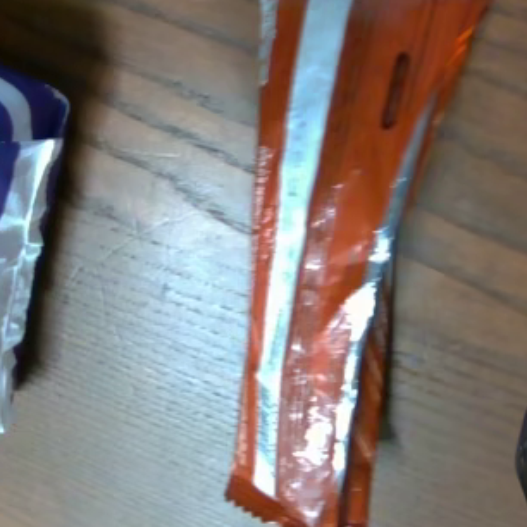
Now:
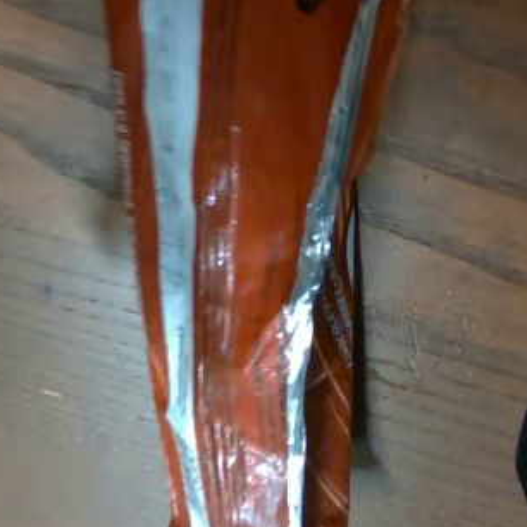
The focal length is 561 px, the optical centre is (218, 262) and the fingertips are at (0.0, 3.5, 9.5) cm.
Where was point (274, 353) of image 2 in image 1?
[346, 322]
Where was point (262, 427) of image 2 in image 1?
[329, 377]
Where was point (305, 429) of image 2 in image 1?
[357, 381]
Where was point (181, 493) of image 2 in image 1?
[252, 442]
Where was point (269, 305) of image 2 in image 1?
[346, 291]
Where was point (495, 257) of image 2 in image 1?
[484, 282]
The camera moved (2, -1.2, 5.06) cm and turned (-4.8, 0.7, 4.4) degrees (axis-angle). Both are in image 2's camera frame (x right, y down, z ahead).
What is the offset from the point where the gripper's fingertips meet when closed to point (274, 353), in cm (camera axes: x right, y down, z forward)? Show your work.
In image 1: (346, 322)
Lens distortion: small
With the camera's turn undone = (346, 322) rotated by (4.8, -0.7, -4.4) degrees = (341, 265)
Shift in y = 265 - 353 = -88 px
Pixels from centre = 265 - 262 = 3 px
Depth = (focal length × move down - pixels from centre × move ahead) / shift = (561 × (-1.2) - 3 × 5.06) / (-88) = (-673.2 - 15.18) / (-88) = -688.38 / (-88) = 7.8 cm
Right of the camera = (x - centre x) × depth / focal length = (274 - 218) × 7.8 / 561 = 0.8 cm
Down from the camera = (y - centre y) × depth / focal length = (353 - 262) × 7.8 / 561 = 1.3 cm
From the fingertips = (right, down, depth) - fingertips = (0.8, 1.3, 7.8) - (0.0, 3.5, 9.5) = (0.8, -2.2, -1.7) cm
Between the fingers? no
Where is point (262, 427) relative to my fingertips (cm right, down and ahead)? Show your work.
In image 1: (329, 377)
Lens distortion: small
With the camera's turn undone = (329, 377) rotated by (4.8, -0.7, -4.4) degrees = (327, 320)
Shift in y = 320 - 427 = -107 px
Pixels from centre = 320 - 262 = 58 px
Depth = (focal length × move down - pixels from centre × move ahead) / shift = (561 × (-1.2) - 58 × 5.06) / (-107) = (-673.2 - 293.48) / (-107) = -966.68 / (-107) = 9.0 cm
Right of the camera = (x - centre x) × depth / focal length = (262 - 218) × 9.0 / 561 = 0.7 cm
Down from the camera = (y - centre y) × depth / focal length = (427 - 262) × 9.0 / 561 = 2.6 cm
From the fingertips = (right, down, depth) - fingertips = (0.7, 2.6, 9.0) - (0.0, 3.5, 9.5) = (0.7, -0.9, -0.5) cm
Between the fingers? yes
